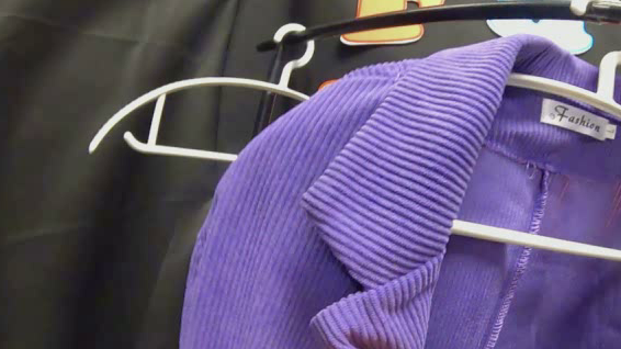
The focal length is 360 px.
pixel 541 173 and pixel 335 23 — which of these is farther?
pixel 335 23

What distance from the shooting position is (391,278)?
4.65 inches

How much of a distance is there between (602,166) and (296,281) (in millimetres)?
201

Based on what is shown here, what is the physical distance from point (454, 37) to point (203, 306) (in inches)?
27.06

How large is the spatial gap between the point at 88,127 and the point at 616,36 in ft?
3.397

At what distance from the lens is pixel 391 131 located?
5.10 inches

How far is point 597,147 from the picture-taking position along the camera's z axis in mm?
159

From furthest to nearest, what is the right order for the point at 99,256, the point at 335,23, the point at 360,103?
the point at 99,256 > the point at 335,23 > the point at 360,103

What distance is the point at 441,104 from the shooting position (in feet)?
0.419

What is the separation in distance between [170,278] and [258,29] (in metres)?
0.708

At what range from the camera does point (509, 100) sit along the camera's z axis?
16.3cm

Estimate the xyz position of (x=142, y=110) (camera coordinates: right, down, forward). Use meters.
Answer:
(-0.341, -0.149, 0.629)

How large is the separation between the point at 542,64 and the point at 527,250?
13.1 centimetres

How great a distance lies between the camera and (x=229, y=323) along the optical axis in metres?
0.134

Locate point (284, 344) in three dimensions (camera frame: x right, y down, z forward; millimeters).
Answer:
(-14, 79, 129)

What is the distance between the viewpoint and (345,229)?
123mm

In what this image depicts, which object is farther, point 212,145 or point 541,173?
point 212,145

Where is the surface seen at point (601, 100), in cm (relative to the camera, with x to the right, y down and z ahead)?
(16.7, -5.6, 14.8)

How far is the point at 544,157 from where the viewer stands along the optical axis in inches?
6.58

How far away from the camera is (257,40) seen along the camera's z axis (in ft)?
2.655

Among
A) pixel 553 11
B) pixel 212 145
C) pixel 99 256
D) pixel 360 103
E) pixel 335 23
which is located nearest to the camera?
pixel 360 103

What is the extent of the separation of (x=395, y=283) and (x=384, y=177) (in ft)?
0.146

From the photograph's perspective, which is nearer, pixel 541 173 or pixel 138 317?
pixel 541 173
